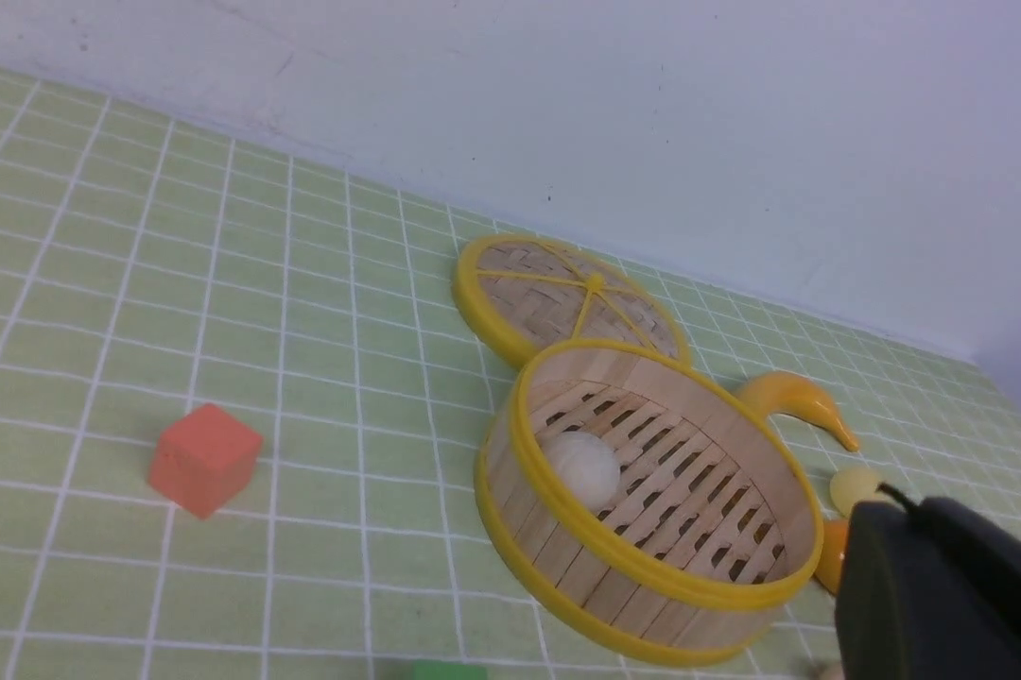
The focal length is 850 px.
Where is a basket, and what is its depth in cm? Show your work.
Location: (666, 574)
Opposite edges: (506, 402), (779, 606)
Apparent span = sqrt((779 - 506)**2 + (606 - 402)**2) = 341 px
Actual span ~ 19.8 cm
Depth = focal length * actual span / apparent span = 850 * 19.8 / 341 = 49.4 cm
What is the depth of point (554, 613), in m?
0.49
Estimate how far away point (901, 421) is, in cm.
94.2
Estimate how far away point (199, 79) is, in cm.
71.2
